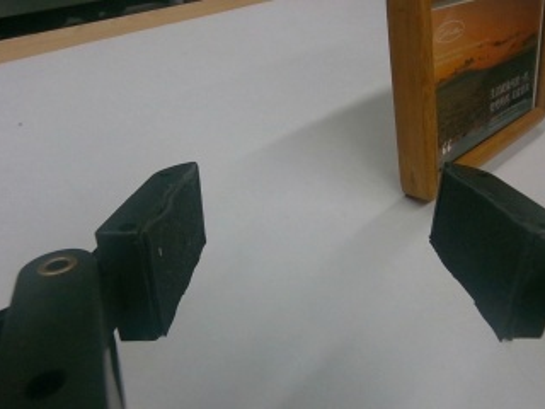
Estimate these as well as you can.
Pick the farther one: pixel 106,53 or pixel 176,133. Answer in a sentence. That would be pixel 106,53.
is pixel 251,380 nearer to camera compared to pixel 286,69
Return a boolean. true
So how far away from us is pixel 411,377 in this picture? Answer in a sentence. The depth is 0.152 meters.
Do you think pixel 315,106 or pixel 438,116 is closer to the camera? Answer in a sentence. Pixel 438,116 is nearer the lens.
